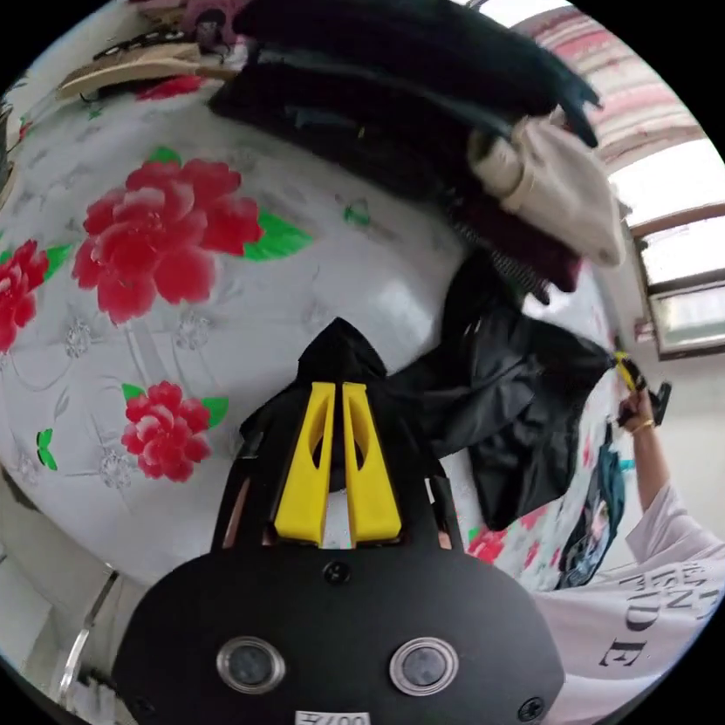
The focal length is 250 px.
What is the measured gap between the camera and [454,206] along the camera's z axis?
34.4 centimetres

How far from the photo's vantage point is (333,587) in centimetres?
3.9

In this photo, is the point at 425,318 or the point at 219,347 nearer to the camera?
the point at 219,347

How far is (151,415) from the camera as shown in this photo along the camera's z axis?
0.154m

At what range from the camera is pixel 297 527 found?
0.183 feet

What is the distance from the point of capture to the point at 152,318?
0.541 ft

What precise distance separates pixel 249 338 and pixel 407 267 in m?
0.217

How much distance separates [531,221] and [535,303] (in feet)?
0.916

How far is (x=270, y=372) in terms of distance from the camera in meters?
0.211

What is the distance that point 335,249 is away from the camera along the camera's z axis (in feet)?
0.853

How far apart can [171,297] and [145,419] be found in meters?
0.109

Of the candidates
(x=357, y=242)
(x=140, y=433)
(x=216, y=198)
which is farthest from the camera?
(x=357, y=242)

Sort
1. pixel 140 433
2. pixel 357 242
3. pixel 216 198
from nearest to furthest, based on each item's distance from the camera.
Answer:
pixel 140 433 < pixel 216 198 < pixel 357 242

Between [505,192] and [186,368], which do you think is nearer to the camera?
[186,368]

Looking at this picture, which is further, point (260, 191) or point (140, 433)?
point (260, 191)

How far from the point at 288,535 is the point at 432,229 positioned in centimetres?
41.0

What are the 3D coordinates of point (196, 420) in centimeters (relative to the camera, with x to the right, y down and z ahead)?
(-14.0, 4.7, 17.4)

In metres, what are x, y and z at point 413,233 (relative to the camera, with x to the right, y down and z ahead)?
(0.076, -0.186, 0.326)

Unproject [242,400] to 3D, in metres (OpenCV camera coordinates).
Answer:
(-0.104, 0.032, 0.196)

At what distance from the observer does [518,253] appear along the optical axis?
1.089ft

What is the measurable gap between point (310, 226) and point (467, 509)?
1.421 feet

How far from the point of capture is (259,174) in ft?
0.743

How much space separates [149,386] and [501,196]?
0.459 m
